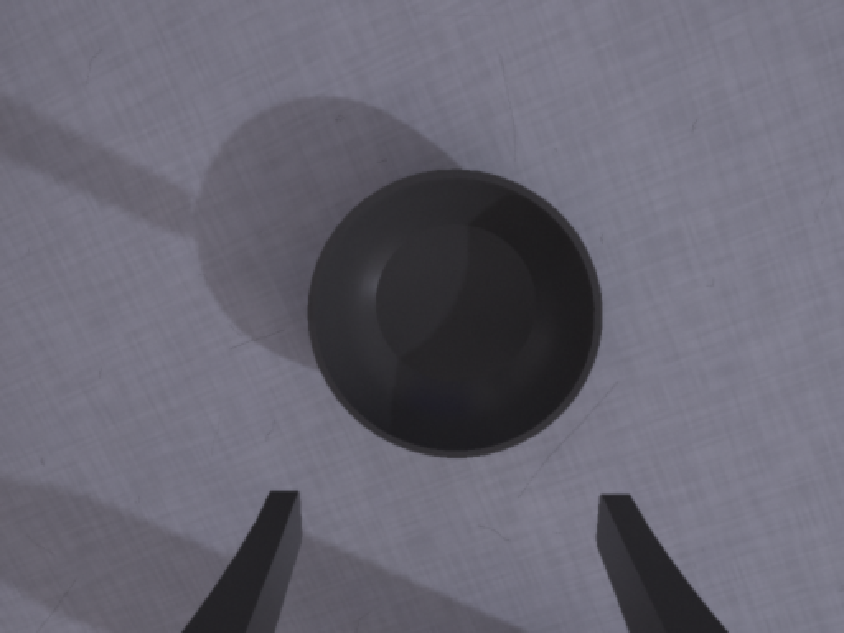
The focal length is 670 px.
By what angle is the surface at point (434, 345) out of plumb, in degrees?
90
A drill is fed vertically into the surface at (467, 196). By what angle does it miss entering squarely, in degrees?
52
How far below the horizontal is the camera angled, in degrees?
77
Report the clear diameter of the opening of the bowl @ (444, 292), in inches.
3.5
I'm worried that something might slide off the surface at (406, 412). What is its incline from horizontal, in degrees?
56
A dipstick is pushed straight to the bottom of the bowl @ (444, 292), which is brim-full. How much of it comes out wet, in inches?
1.0
